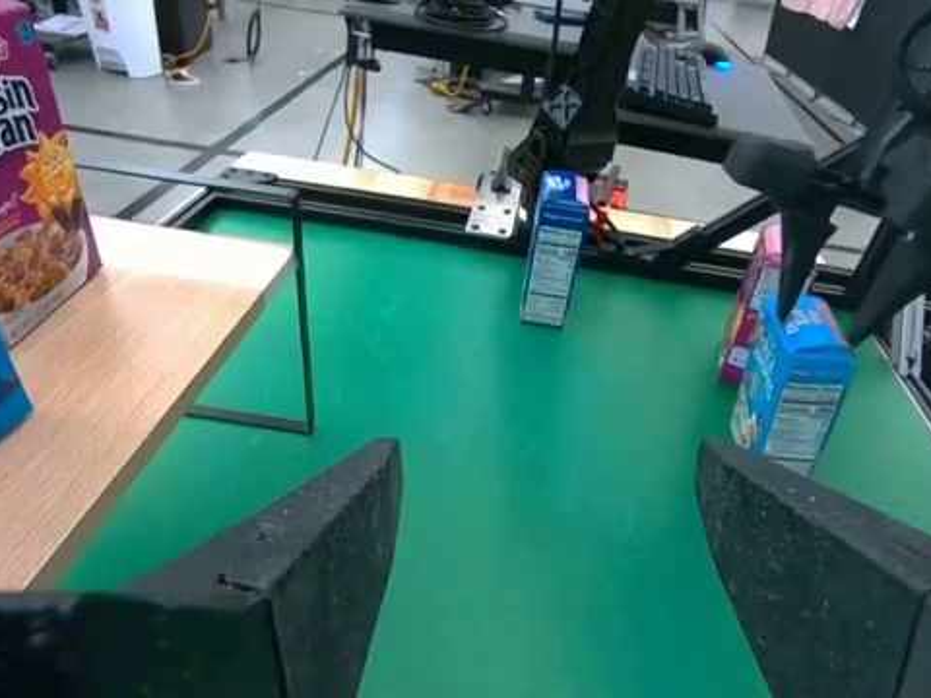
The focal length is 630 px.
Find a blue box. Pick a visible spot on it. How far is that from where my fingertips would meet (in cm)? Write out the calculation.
Where the fingertips would meet: at (552, 464), depth ≈ 11.0 cm
Blue box: at (559, 225), depth ≈ 52.8 cm
Forward = object depth - fingertip depth = 52.8 - 11.0 = 41.8 cm
Right of the fingertips ≈ 4.5 cm
Down from the fingertips ≈ -12.7 cm
Distance = sqrt(forward^2 + right^2 + down^2) = sqrt(41.8^2 + 4.5^2 + (-12.7)^2) = 43.9 cm
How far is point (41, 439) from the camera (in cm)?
22.6
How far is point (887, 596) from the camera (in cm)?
6.2
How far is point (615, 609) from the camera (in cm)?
36.3
